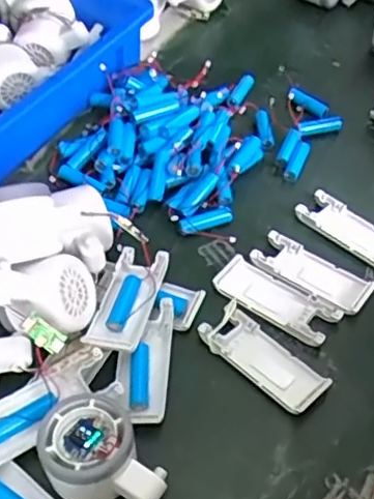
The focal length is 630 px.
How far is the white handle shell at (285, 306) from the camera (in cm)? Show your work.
Opposite edges: (213, 277), (325, 339)
Actual span ≈ 10.4 cm
Span in pixels = sqrt((325 - 213)^2 + (339 - 277)^2) = 128 px
Depth = focal length * actual span / span in pixels = 630 * 10.4 / 128 = 51.2 cm
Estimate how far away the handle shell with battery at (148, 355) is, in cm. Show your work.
Opposite edges: (162, 299), (149, 424)
Actual span ≈ 9.3 cm
Span in pixels = sqrt((162 - 149)^2 + (424 - 299)^2) = 126 px
Depth = focal length * actual span / span in pixels = 630 * 9.3 / 126 = 46.5 cm
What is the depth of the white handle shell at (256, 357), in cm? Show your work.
Opposite edges: (202, 322), (307, 409)
Actual span ≈ 10.3 cm
Span in pixels = sqrt((307 - 202)^2 + (409 - 322)^2) = 136 px
Depth = focal length * actual span / span in pixels = 630 * 10.3 / 136 = 47.7 cm
